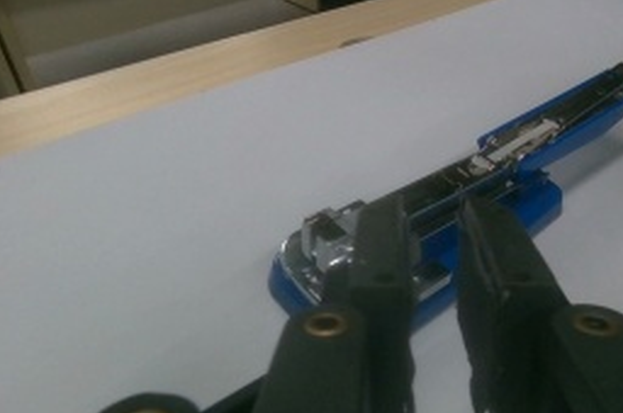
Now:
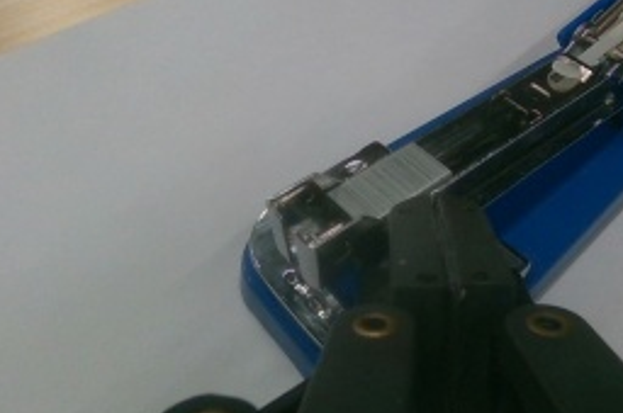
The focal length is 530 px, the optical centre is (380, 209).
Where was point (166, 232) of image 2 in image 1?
[216, 251]
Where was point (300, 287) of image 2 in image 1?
[314, 279]
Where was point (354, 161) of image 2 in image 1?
[348, 206]
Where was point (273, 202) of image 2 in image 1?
[306, 222]
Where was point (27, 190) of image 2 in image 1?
[117, 220]
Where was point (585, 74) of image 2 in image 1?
[491, 166]
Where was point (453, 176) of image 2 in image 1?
[406, 218]
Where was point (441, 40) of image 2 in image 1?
[405, 139]
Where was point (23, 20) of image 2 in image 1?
[84, 101]
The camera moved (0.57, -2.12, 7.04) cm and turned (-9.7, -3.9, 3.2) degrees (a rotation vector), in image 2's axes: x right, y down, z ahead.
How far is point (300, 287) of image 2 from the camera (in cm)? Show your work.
Match in image 1: (314, 279)
Lens distortion: small
Corrected for the turn = (314, 279) rotated by (9.7, 3.9, -3.2) degrees = (352, 191)
Disparity in y = 191 - 287 = -96 px
Pixels from centre = 191 - 209 = -18 px
Depth = (focal length * move down - pixels from centre * move ahead) / disparity = (530 * (-2.12) - (-18) * 7.04) / (-96) = (-1123.6 - (-126.72)) / (-96) = -996.88 / (-96) = 10.4 cm
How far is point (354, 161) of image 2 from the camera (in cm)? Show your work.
Match in image 1: (348, 206)
Lens distortion: small
Corrected for the turn = (348, 206) rotated by (9.7, 3.9, -3.2) degrees = (381, 116)
Disparity in y = 116 - 161 = -45 px
Pixels from centre = 116 - 209 = -93 px
Depth = (focal length * move down - pixels from centre * move ahead) / disparity = (530 * (-2.12) - (-93) * 7.04) / (-45) = (-1123.6 - (-654.72)) / (-45) = -468.88 / (-45) = 10.4 cm
